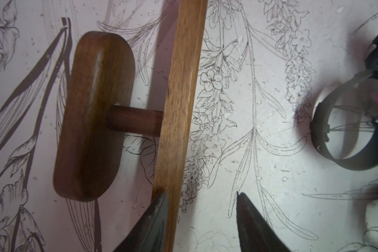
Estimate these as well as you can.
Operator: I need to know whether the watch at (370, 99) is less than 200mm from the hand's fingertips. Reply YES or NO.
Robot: YES
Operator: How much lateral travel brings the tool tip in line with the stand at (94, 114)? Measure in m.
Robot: Left 0.077m
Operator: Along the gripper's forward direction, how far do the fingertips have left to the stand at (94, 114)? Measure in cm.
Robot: 3.3cm
